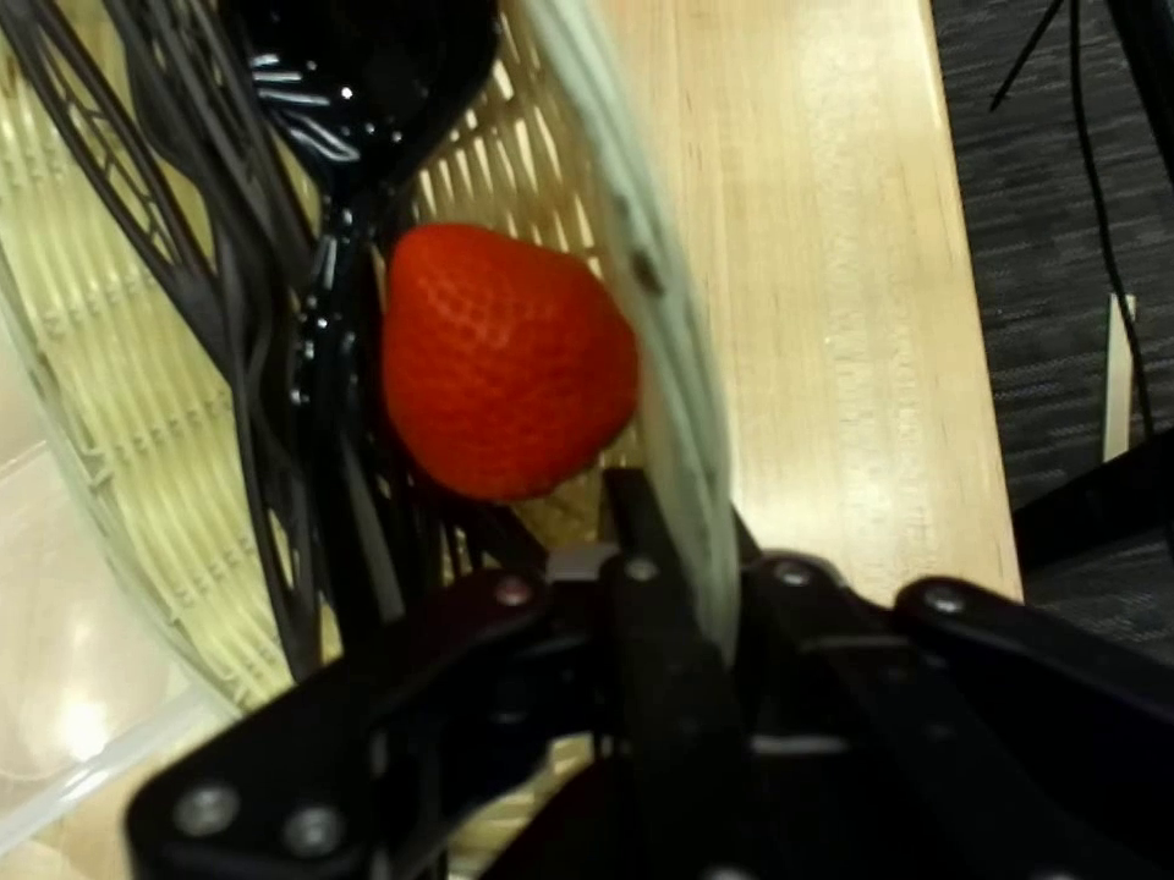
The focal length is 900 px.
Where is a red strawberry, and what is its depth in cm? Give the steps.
Pixel: (508, 362)
Endpoints: (503, 504), (517, 238)
Span in the image = √((517 - 503)² + (504 - 238)²) = 266 px
Real span ≈ 4.8 cm
Distance = focal length · real span / span in the image = 900 · 4.8 / 266 = 16.2 cm
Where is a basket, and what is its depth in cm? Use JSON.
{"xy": [49, 264], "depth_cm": 20.8}
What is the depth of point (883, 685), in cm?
9.5
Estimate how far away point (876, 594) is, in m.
0.298
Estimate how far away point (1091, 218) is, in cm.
132.8
